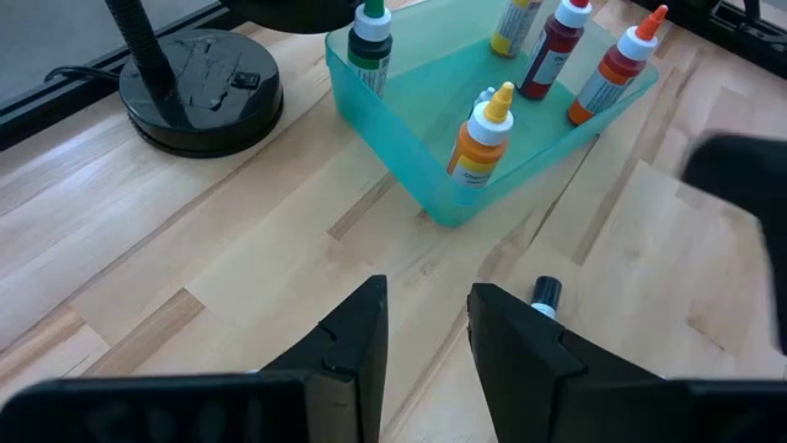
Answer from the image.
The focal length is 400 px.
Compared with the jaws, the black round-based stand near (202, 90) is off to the left.
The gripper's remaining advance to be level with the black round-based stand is 24 cm.
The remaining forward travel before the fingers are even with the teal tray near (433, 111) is 30 cm.
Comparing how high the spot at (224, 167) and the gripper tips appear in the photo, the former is higher.
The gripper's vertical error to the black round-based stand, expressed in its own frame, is 5 cm up.
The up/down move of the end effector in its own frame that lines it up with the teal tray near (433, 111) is 3 cm up.
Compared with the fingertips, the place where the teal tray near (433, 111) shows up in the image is higher.
